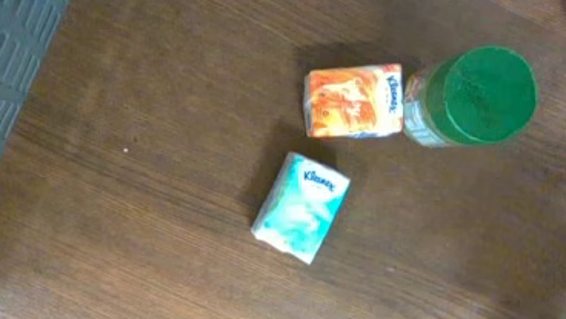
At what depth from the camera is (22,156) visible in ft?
1.261

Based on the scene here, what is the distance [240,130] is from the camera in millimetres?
420

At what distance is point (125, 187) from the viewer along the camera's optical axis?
0.401 m

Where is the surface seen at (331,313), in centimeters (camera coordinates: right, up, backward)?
(4.0, -13.2, -43.3)

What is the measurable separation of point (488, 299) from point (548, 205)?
0.096 meters

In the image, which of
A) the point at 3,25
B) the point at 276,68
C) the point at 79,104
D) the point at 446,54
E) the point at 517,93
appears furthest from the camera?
the point at 446,54

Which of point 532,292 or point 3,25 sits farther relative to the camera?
point 532,292

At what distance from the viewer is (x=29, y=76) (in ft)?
1.202

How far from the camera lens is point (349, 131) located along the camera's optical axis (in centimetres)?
40.9

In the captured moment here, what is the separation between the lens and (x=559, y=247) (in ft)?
1.545

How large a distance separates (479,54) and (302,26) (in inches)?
5.47

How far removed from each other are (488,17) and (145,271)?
362 mm

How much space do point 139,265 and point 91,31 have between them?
198 mm

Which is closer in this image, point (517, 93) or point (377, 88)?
point (517, 93)

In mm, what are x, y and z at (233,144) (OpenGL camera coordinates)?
(-43, 13, -419)

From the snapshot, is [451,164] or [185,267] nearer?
[185,267]

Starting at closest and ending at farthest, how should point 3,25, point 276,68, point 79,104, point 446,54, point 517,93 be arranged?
point 3,25
point 517,93
point 79,104
point 276,68
point 446,54

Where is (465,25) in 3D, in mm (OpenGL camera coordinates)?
(151, 113, -458)

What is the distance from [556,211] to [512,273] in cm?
6.5

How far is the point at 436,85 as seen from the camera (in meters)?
0.375

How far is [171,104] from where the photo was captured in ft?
1.343

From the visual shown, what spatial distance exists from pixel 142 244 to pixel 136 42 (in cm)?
16.8

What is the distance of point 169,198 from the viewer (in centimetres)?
40.8
